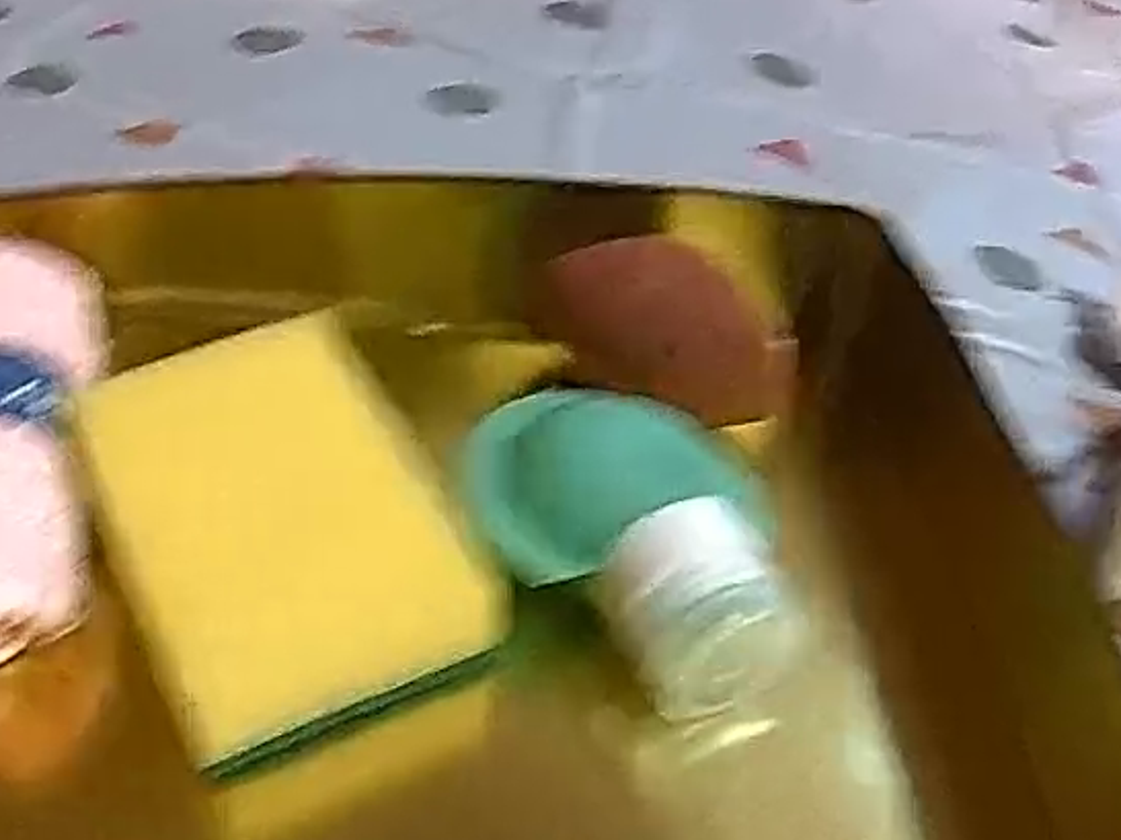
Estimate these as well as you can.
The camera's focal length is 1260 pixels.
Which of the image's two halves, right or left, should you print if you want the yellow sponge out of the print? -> right
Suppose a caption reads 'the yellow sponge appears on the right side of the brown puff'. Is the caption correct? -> no
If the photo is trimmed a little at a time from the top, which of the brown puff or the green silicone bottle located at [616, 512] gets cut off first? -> the brown puff
